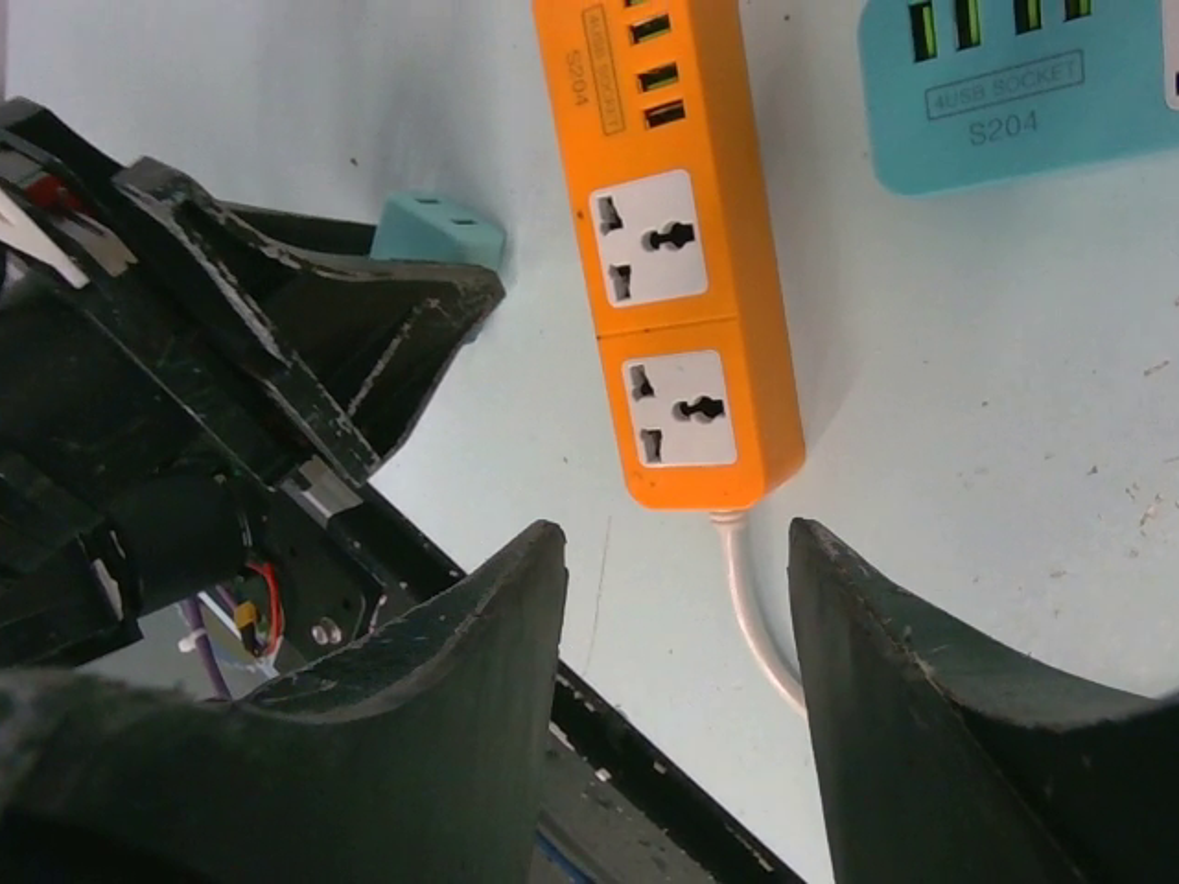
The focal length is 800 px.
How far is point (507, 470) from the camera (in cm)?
31.5
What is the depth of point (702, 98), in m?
0.204
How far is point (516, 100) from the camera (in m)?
0.267
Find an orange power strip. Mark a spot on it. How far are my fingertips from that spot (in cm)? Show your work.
Where the fingertips would meet: at (675, 536), depth ≈ 14.9 cm
Orange power strip: at (642, 56), depth ≈ 20.9 cm
Forward = object depth − fingertip depth = 20.9 − 14.9 = 6.0 cm
Right of the fingertips ≈ -0.9 cm
Down from the fingertips ≈ -12.0 cm
Distance = √(forward² + right² + down²) = √(6.0² + (-0.9)² + (-12.0)²) = 13.4 cm
